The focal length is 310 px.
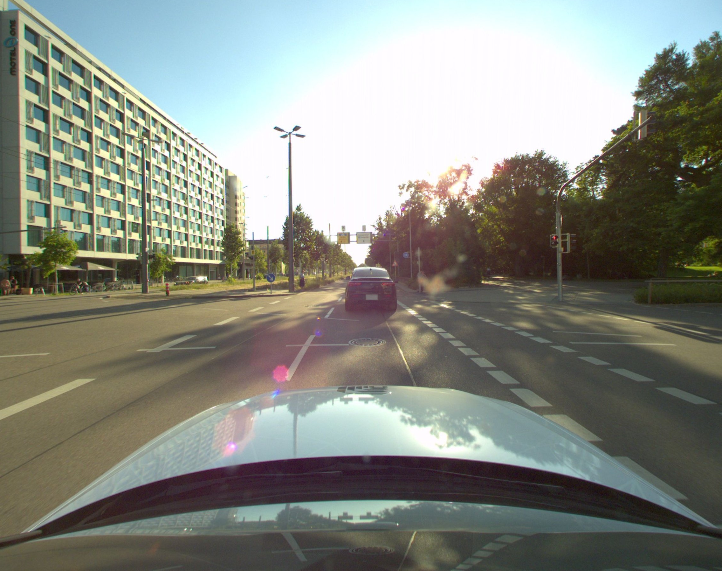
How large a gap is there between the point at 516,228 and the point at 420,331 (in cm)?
4695

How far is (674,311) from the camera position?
10.2 meters

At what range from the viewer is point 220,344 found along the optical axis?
21.3 feet

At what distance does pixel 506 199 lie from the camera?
43208 millimetres

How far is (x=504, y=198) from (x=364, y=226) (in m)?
19.8

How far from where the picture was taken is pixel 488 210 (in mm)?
46474

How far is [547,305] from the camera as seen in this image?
12.9 metres

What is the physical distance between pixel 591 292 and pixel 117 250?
59151 millimetres

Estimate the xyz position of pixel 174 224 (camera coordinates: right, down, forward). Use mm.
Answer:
(-37657, -12205, 61451)

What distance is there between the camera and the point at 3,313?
12477 millimetres

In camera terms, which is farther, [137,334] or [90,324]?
[90,324]

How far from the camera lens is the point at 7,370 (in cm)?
483

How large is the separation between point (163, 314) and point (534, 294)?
18.6 metres

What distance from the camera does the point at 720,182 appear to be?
1274 cm

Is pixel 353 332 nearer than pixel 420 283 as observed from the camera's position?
Yes

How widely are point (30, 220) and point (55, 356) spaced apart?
43985 mm

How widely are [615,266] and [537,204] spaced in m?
14.4

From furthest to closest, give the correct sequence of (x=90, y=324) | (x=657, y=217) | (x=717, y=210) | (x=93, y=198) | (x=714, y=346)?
(x=93, y=198), (x=657, y=217), (x=717, y=210), (x=90, y=324), (x=714, y=346)

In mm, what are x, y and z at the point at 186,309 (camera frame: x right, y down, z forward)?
(-7106, 958, 12551)

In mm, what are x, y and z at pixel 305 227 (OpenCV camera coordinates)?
(-5292, -5412, 28971)

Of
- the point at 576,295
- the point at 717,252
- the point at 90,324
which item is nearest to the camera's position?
the point at 90,324

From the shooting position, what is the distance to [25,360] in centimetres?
537
